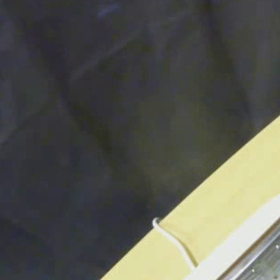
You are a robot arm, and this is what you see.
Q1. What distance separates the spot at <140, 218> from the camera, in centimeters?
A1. 71.7

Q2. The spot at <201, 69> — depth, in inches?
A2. 24.1

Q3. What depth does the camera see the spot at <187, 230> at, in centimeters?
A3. 40.5

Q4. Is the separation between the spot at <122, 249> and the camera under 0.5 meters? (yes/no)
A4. No

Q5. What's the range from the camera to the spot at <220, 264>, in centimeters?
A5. 16.5

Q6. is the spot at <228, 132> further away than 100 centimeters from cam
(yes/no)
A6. No

